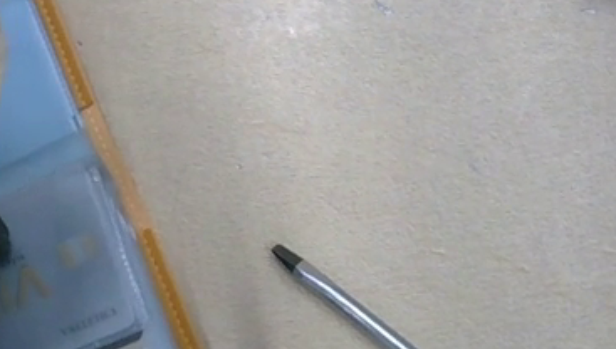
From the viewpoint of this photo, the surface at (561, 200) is 22.5 cm away.
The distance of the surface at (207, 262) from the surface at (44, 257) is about 5.0 cm.
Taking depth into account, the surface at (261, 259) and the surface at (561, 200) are 9.1 cm apart.
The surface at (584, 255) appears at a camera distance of 22.3 cm.
